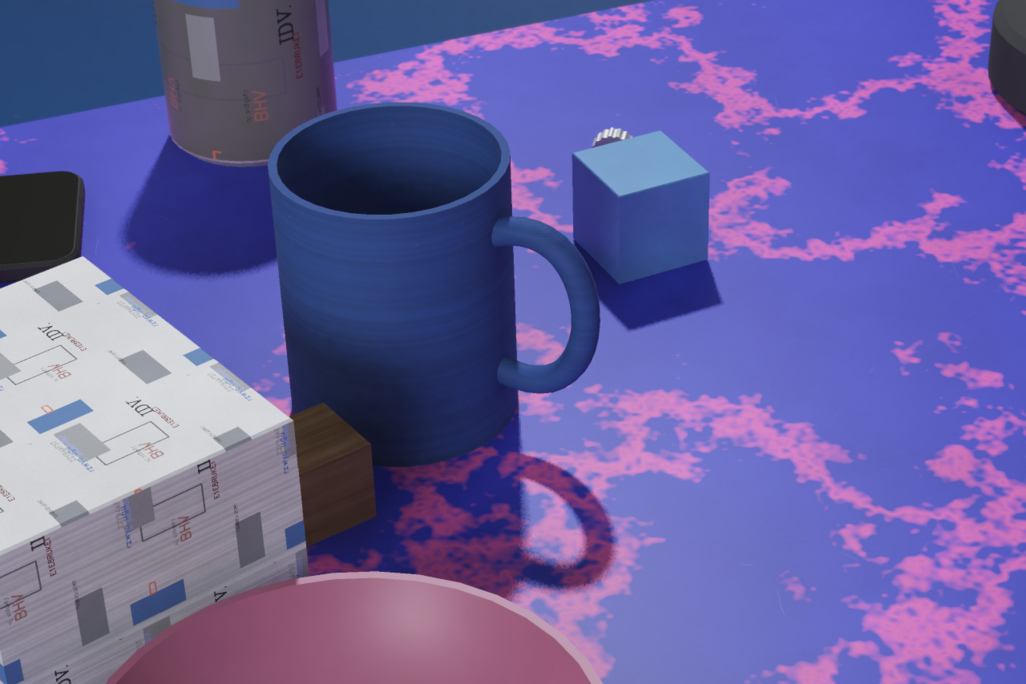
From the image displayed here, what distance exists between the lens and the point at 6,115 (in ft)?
8.916

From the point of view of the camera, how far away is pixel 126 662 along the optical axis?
2.114 feet

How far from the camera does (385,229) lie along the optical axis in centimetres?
72.9

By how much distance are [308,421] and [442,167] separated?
110mm

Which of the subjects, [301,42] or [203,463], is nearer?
[203,463]

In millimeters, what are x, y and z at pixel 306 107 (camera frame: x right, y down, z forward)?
(-88, -100, 957)

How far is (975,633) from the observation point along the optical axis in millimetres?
700

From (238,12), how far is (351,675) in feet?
1.143

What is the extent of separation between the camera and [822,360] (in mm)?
829

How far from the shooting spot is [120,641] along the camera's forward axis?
661 mm

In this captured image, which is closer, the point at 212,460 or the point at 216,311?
the point at 212,460

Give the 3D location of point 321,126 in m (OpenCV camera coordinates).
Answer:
(-0.067, -0.076, 0.786)

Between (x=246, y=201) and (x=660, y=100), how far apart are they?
0.642ft

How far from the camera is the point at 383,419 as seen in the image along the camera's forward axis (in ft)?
2.528

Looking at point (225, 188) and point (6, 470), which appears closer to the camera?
point (6, 470)

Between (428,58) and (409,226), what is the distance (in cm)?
33.2

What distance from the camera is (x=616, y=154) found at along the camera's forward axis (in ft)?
2.894
